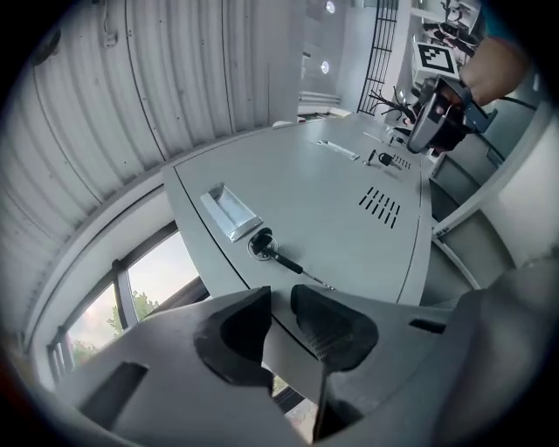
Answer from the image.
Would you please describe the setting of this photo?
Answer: It appears to be an indoor space with a pale cabinet-like unit, a ribbed wall and windows.
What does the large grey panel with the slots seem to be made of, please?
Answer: It looks like painted metal.
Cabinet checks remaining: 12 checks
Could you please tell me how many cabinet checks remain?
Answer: There are 12 cabinet checks remaining.
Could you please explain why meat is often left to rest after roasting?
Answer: Resting lets the juices settle back through the meat, so it stays moist when sliced.
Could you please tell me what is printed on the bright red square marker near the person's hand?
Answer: The marker is actually black and white.
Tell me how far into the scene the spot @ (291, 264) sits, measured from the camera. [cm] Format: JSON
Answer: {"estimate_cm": 11.8}
